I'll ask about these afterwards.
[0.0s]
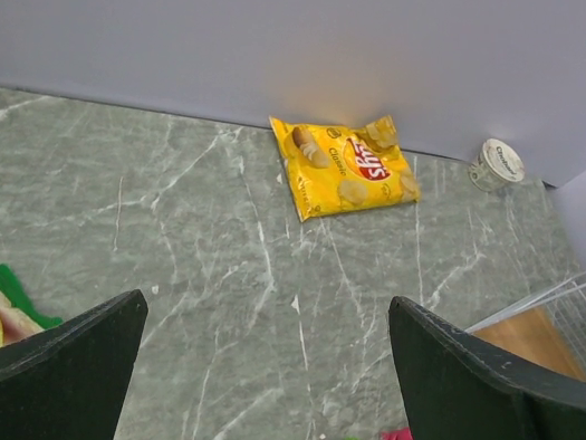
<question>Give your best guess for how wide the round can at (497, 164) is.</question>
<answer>Approx. 8.6cm</answer>
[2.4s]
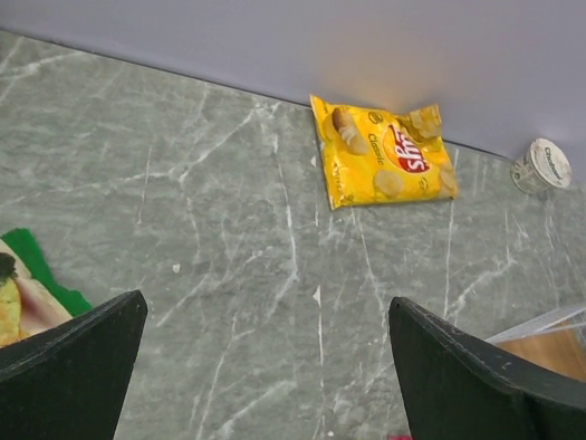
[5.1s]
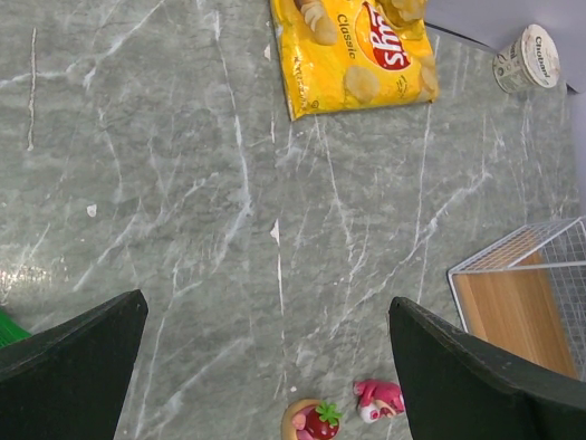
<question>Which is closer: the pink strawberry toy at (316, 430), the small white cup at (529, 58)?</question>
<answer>The pink strawberry toy</answer>
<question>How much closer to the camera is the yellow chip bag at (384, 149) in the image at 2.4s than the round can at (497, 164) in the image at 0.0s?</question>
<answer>13.9cm</answer>
